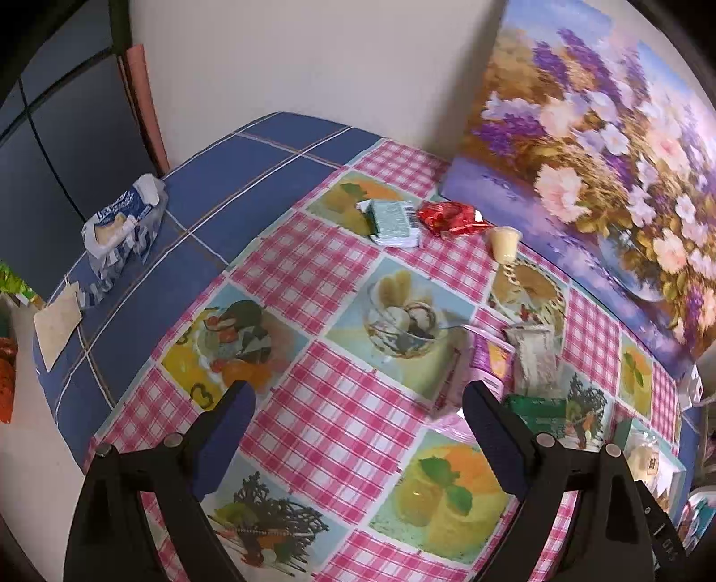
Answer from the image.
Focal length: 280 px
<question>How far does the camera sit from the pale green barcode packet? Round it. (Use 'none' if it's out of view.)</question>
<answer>12 inches</answer>
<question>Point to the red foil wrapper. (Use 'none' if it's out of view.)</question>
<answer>x=450, y=217</answer>
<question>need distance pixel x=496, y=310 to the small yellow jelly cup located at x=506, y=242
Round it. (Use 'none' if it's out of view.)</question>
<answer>3 inches</answer>
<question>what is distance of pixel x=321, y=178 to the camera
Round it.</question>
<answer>14 inches</answer>
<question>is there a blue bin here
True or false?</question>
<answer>false</answer>
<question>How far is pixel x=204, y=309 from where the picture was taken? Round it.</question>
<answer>10 inches</answer>
